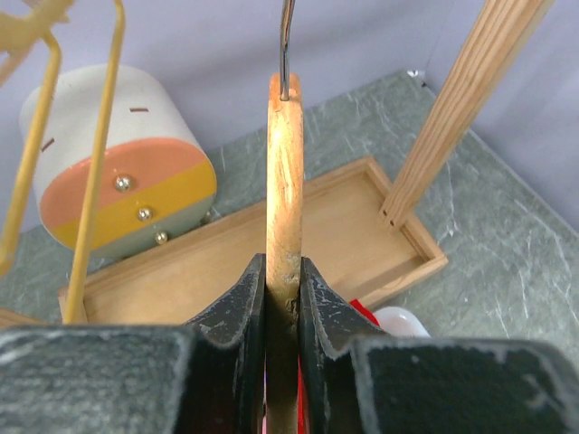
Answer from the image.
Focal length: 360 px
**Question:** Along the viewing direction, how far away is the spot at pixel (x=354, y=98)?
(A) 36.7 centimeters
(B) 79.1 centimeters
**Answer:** B

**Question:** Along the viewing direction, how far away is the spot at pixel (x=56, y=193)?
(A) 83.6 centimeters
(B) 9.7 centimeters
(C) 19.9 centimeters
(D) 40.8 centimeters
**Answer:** D

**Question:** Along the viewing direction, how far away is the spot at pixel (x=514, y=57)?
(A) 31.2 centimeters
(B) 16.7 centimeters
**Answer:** A

